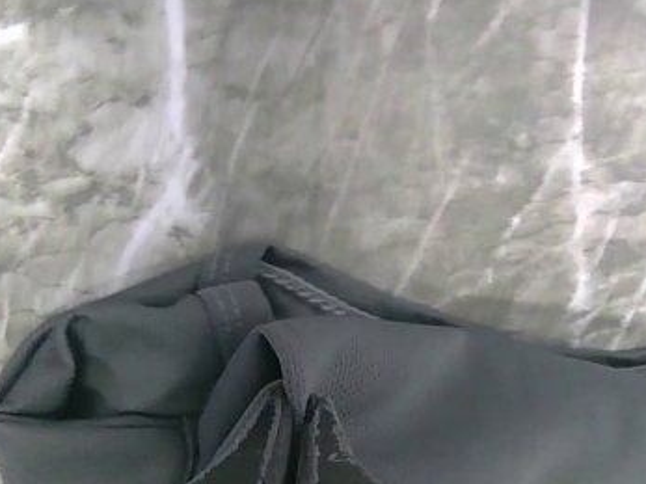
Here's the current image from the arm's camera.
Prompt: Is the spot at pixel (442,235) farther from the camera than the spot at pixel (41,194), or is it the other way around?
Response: The spot at pixel (442,235).

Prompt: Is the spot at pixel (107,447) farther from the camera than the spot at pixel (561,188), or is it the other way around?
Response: The spot at pixel (561,188).

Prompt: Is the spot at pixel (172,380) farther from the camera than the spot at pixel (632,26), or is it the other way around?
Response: The spot at pixel (632,26).

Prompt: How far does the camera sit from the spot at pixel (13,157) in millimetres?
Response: About 151 mm.

